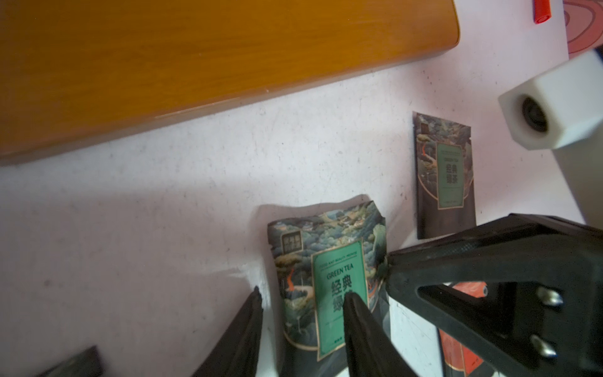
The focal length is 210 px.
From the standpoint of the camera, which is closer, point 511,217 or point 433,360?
point 511,217

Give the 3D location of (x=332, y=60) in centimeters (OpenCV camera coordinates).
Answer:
(1.6, -6.2, 11.2)

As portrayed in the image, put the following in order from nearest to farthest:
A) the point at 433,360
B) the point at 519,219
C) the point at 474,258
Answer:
the point at 474,258 → the point at 519,219 → the point at 433,360

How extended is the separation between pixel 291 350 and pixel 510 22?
41.1 centimetres

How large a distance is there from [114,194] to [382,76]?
15.7 cm

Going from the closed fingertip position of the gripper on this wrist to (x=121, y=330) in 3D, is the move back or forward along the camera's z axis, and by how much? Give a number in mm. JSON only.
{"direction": "back", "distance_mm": 20}

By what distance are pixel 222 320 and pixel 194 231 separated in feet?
0.128

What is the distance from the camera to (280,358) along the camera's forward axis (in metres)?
0.105

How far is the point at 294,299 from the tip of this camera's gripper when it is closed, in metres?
0.005

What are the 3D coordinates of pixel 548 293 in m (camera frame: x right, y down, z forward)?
(0.108, 0.045, 0.092)

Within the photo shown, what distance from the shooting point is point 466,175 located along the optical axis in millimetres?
189

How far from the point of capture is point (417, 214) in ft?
0.516

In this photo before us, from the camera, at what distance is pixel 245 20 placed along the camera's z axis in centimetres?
9.1

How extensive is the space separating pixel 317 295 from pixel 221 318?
45 millimetres

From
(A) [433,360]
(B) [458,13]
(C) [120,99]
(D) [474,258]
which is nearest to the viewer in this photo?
(C) [120,99]

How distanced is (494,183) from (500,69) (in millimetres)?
125

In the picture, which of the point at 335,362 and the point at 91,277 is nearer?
the point at 91,277

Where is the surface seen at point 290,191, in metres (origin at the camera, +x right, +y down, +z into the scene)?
(-0.006, 0.003, 0.109)

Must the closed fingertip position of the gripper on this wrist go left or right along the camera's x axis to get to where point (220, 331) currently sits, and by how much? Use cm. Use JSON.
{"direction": "left", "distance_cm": 3.6}

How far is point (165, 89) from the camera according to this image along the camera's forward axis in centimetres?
7.6

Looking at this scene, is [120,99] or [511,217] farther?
[511,217]

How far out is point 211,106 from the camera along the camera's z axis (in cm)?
8.5

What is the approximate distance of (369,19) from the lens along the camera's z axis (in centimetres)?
12.7

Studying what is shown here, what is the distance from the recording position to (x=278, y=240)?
95mm

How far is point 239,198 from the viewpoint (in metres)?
0.096

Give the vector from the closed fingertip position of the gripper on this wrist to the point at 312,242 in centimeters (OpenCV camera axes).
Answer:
(0.5, -2.4, 0.9)

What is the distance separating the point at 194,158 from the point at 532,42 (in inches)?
18.38
